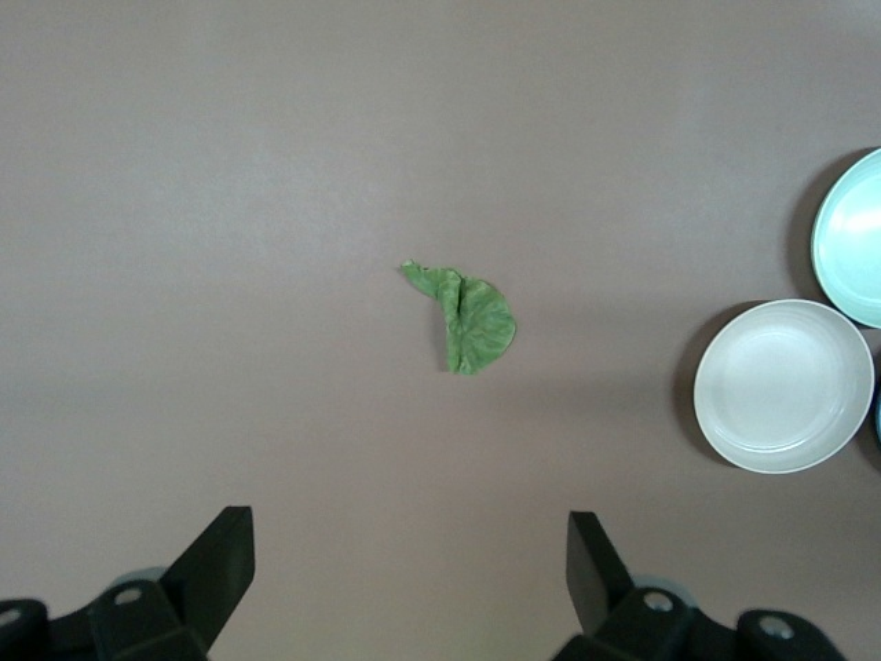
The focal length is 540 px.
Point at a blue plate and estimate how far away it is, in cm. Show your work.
Pixel: (845, 241)
Opposite edges: (846, 172), (846, 313)
Apparent size = 313 - 172 = 141 px
True size ≈ 14.9 cm
Depth = focal length · true size / apparent size = 540 · 14.9 / 141 = 57.1 cm
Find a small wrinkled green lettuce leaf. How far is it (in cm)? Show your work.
Pixel: (478, 317)
Opposite edges: (446, 268), (490, 363)
Apparent size = √((490 - 446)² + (363 - 268)²) = 105 px
True size ≈ 11.8 cm
Depth = focal length · true size / apparent size = 540 · 11.8 / 105 = 60.7 cm
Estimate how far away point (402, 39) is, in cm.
55.4
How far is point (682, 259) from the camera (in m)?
0.59
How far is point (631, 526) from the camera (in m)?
0.64
